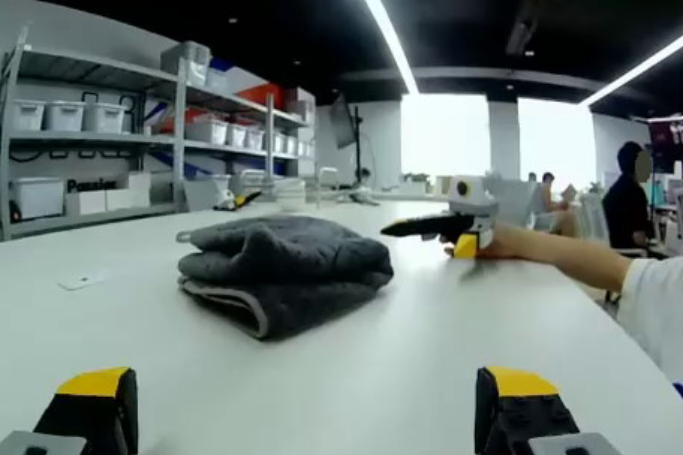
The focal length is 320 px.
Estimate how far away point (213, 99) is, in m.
3.127
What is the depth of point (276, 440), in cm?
12.4
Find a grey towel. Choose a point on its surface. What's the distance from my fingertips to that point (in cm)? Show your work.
Where the fingertips would meet: at (297, 356), depth ≈ 12.4 cm
Grey towel: at (283, 273), depth ≈ 25.5 cm
Forward = object depth − fingertip depth = 25.5 − 12.4 = 13.1 cm
Right of the fingertips ≈ -1.4 cm
Down from the fingertips ≈ -1.9 cm
Distance = √(forward² + right² + down²) = √(13.1² + (-1.4)² + (-1.9)²) = 13.3 cm
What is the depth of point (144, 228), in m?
0.826
